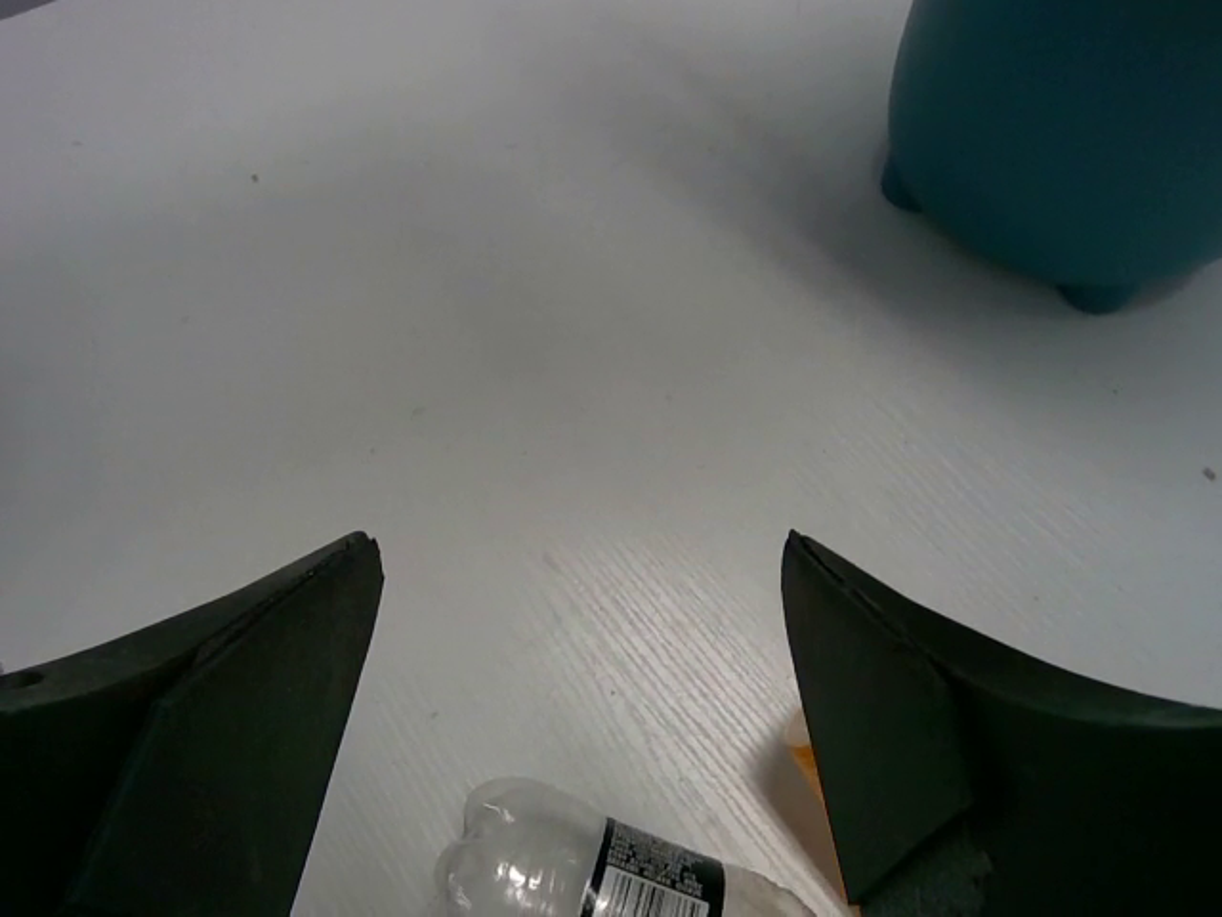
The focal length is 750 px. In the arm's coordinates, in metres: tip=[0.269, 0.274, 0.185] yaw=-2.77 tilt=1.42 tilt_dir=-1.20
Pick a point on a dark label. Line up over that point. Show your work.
Dark label: at (646, 877)
Spot straight below the gripper: (593, 729)
Error right in the picture ≈ 0.019 m
Error up in the picture ≈ -0.053 m
Picture right, in the arm's axes = (cos(yaw), sin(yaw)) = (cos(-2.77), sin(-2.77)) = (-0.932, -0.363)
Picture up, in the arm's axes = (-sin(yaw), cos(yaw)) = (0.363, -0.932)
Move = error right × picture right + error up × picture up = 0.019 × (-0.932, -0.363) + (-0.053) × (0.363, -0.932) = (-0.037, 0.042) m
Goal = tip + move = (0.269, 0.274) + (-0.037, 0.042) = (0.232, 0.316) m
Length of the move = √((-0.037)² + 0.042²) = 0.056 m
Lined up already (within 0.02 m)? 0.056 ≥ 0.02, so no
